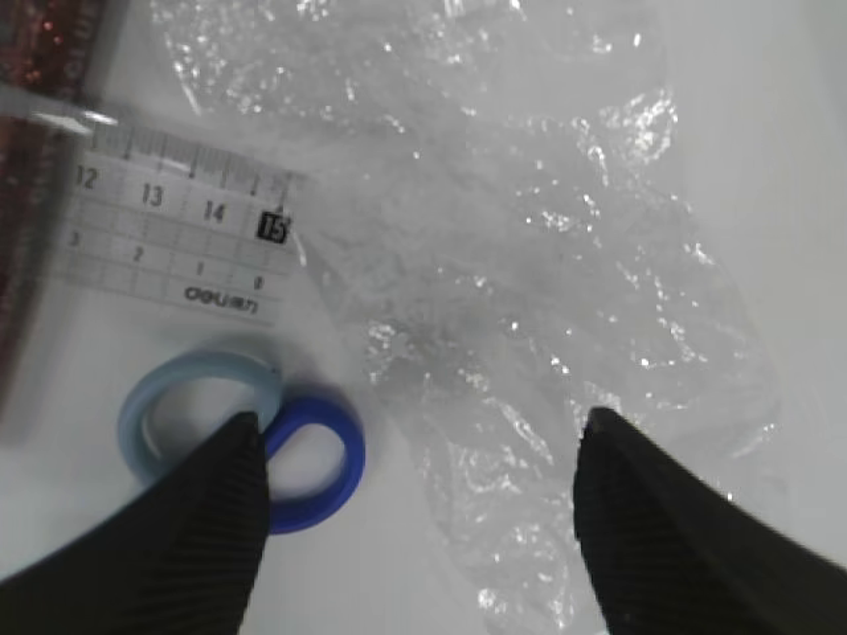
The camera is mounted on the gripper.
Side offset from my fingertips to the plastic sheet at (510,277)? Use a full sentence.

Centering the tool tip on the plastic sheet at (510,277) calls for a sideways translation of 20mm to the right.

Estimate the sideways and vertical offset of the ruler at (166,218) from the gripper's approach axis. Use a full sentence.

The in-plane displacement from the gripper axis to the ruler at (166,218) amounts to 42mm to the left and 39mm up.

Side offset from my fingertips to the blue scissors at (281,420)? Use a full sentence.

Centering the tool tip on the blue scissors at (281,420) calls for a sideways translation of 29mm to the left.

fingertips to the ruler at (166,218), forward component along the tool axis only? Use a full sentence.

To be level with the ruler at (166,218), the gripper must still advance 6mm.

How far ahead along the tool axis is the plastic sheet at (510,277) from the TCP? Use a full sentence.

The remaining forward travel before the fingers are even with the plastic sheet at (510,277) is 28mm.

